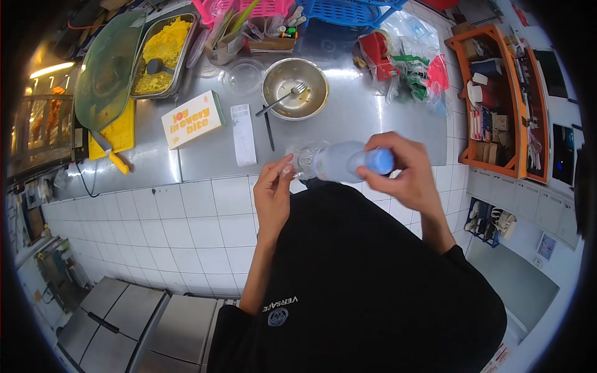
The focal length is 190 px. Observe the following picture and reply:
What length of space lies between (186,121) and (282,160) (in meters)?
0.329

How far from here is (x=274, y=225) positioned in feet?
1.083

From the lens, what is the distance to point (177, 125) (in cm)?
44.0

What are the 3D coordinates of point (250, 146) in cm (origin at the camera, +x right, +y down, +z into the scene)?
(-13.5, -12.7, 52.2)

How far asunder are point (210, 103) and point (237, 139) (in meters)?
0.133

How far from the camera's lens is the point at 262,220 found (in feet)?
1.096

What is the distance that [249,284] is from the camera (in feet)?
1.152

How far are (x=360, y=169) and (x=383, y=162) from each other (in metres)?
0.032

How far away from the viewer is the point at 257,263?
1.128 ft

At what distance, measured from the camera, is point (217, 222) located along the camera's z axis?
1.475 metres

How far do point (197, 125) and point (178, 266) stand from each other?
5.581ft

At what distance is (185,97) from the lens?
0.492 m

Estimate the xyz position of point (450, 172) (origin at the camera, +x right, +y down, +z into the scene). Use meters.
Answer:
(1.681, -0.208, 1.594)

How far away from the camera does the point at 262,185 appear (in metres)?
0.327

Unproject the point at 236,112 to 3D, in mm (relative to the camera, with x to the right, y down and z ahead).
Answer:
(-176, -226, 493)

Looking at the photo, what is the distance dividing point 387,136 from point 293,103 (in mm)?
388

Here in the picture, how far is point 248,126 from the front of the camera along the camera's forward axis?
51.3 cm
